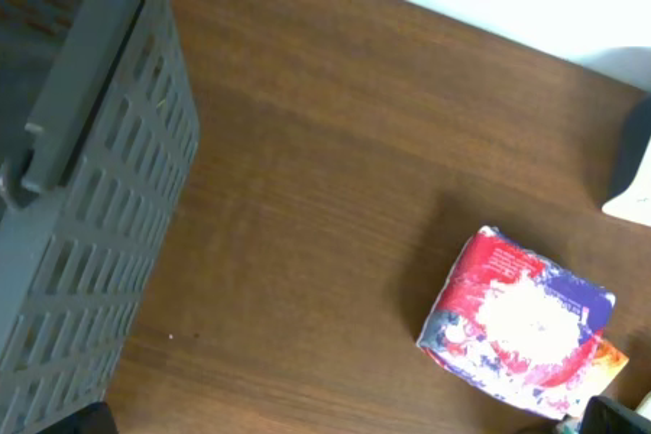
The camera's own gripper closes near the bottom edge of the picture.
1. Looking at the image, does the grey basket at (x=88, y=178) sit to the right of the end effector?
no
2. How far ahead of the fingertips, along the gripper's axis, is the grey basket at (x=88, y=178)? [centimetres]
Something like 13.7 centimetres.
